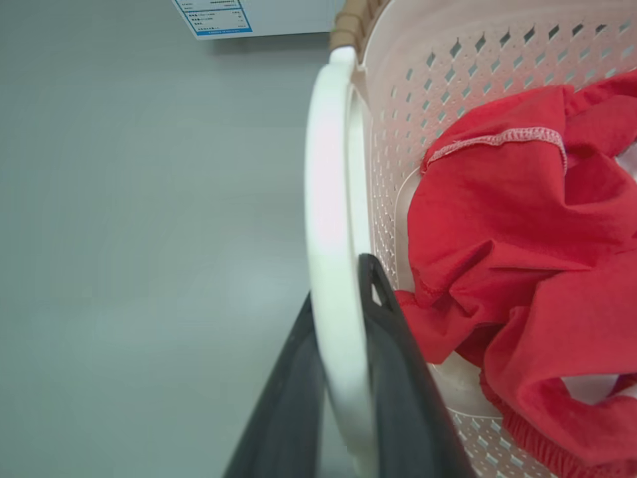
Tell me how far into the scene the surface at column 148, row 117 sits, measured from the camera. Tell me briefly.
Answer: 34.0 cm or so.
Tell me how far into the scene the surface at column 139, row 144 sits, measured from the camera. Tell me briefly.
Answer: 33.7 cm or so.
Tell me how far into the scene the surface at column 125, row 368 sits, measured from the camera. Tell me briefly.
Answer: 30.2 cm or so.
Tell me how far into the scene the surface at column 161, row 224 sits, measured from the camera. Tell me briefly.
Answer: 32.0 cm or so.
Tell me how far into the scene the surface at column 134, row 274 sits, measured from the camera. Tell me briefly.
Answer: 31.5 cm or so.
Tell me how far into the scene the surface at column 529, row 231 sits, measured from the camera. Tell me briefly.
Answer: 13.8 cm or so.
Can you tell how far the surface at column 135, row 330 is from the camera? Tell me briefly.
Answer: Somewhere near 30.7 cm.
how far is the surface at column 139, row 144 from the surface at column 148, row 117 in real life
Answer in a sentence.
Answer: I'd say 2.9 cm.
